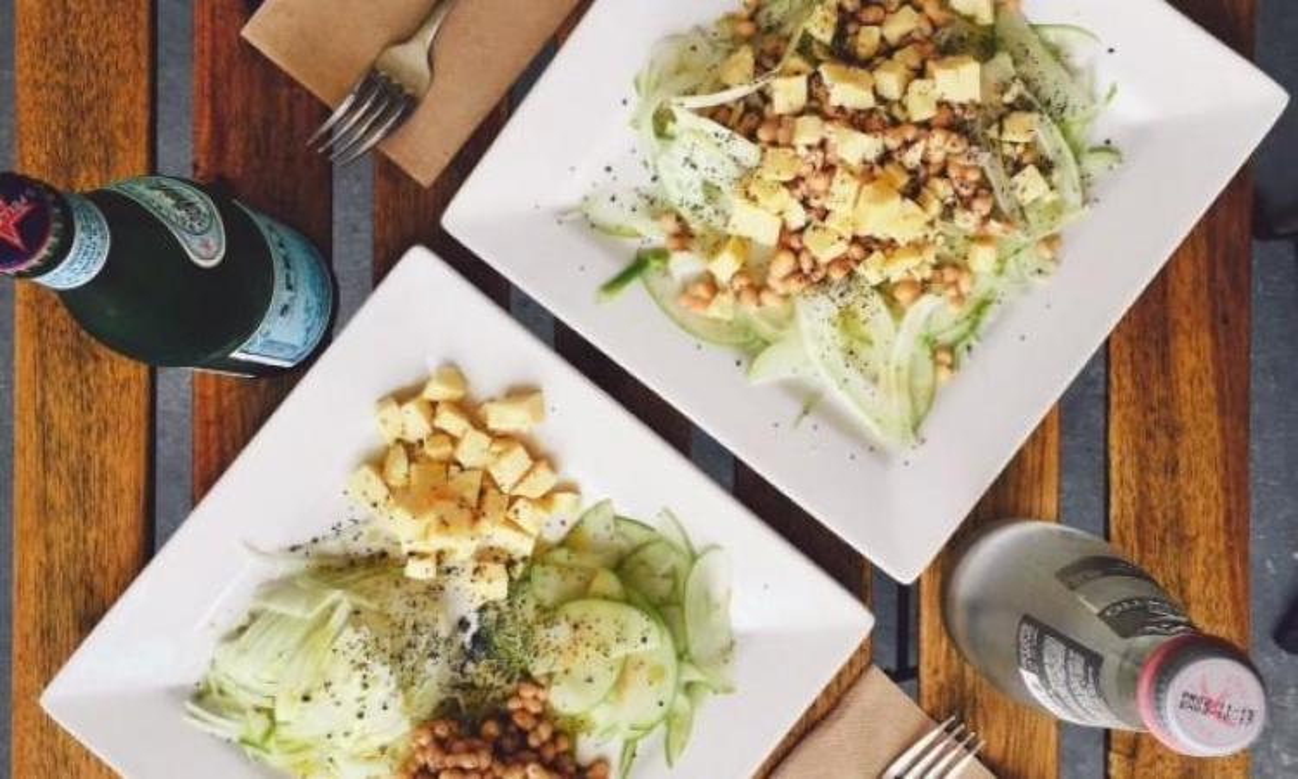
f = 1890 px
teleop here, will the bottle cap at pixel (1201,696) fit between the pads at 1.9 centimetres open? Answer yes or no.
no
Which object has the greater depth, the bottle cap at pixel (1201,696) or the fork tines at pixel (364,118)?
fork tines
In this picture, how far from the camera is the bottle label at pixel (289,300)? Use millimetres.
647
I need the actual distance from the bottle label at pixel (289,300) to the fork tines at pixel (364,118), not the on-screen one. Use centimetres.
7.2
